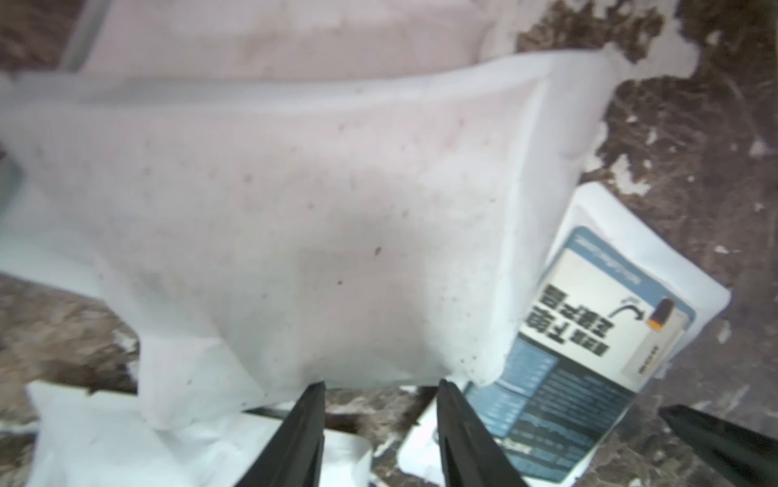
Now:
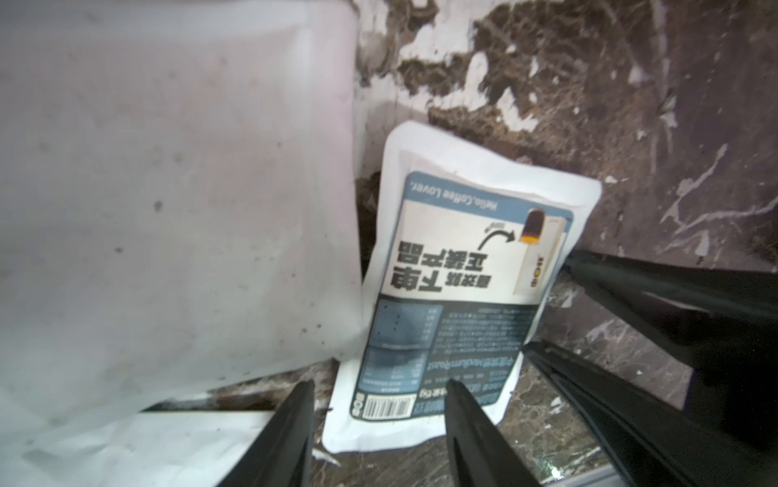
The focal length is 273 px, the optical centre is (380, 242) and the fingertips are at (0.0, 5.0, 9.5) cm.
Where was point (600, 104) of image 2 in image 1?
[717, 175]
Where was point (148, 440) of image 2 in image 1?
[253, 442]
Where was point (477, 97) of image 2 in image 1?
[594, 160]
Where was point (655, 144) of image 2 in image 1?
[774, 217]
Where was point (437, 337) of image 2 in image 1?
[540, 389]
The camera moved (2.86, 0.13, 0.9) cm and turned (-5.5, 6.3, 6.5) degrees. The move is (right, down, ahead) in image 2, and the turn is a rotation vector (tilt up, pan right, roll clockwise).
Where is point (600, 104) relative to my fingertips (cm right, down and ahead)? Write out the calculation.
In image 1: (717, 175)
Lens distortion: small
Without the rotation = (717, 175) rotated by (5.5, -6.3, -6.5) degrees = (649, 123)
Parallax in x = 649 - 600 = 49 px
Pixels from centre = 649 - 380 = 269 px
Depth = (focal length * move right - pixels from centre * move ahead) / parallax = (273 * 2.86 - 269 * 0.9) / 49 = (780.78 - 242.1) / 49 = 538.68 / 49 = 11.0 cm
Right of the camera: about 8.9 cm
Down from the camera: about -5.2 cm
From the fingertips = (right, down, depth) - fingertips = (8.9, -5.2, 11.0) - (0.0, 5.0, 9.5) = (8.9, -10.2, 1.5) cm
Would the fingertips close on that exact spot? no
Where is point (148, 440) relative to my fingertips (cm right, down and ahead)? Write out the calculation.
In image 1: (253, 442)
Lens distortion: small
Without the rotation = (253, 442) rotated by (5.5, -6.3, -6.5) degrees = (247, 428)
Parallax in x = 247 - 148 = 99 px
Pixels from centre = 247 - 380 = -133 px
Depth = (focal length * move right - pixels from centre * move ahead) / parallax = (273 * 2.86 - (-133) * 0.9) / 99 = (780.78 - (-119.7)) / 99 = 900.48 / 99 = 9.1 cm
Right of the camera: about -7.7 cm
Down from the camera: about 6.2 cm
From the fingertips = (right, down, depth) - fingertips = (-7.7, 6.2, 9.1) - (0.0, 5.0, 9.5) = (-7.7, 1.2, -0.4) cm
Would the fingertips close on that exact spot? no
